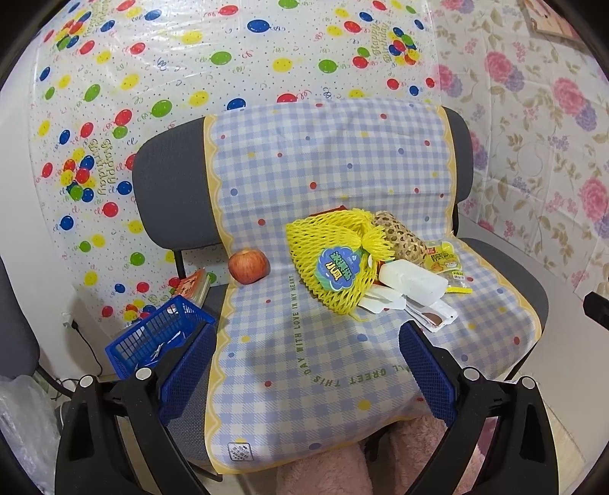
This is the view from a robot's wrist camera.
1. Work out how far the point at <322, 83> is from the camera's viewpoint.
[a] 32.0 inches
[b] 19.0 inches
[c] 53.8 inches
b
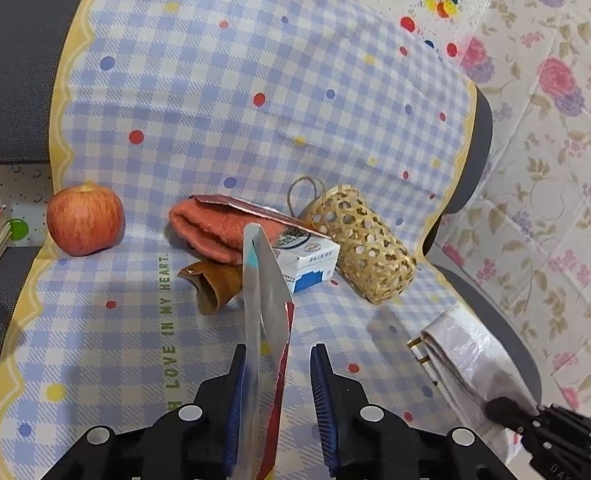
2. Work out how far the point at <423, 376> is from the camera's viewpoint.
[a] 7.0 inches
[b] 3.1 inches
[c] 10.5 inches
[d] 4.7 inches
c
